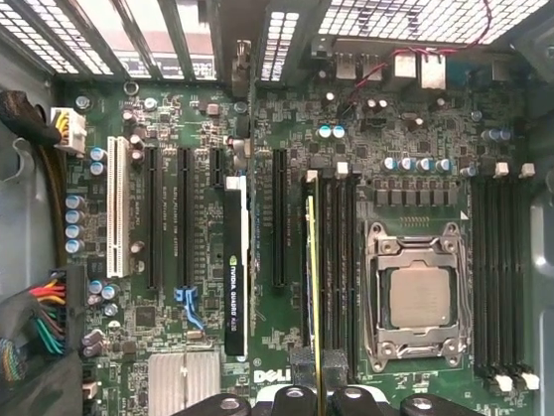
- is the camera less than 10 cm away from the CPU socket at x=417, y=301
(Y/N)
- N.
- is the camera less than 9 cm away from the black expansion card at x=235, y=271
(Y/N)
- N.
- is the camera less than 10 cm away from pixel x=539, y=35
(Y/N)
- N.
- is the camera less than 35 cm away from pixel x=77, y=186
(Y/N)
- Y.
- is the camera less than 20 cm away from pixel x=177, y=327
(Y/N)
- N.
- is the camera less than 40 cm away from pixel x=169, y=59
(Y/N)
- Y.
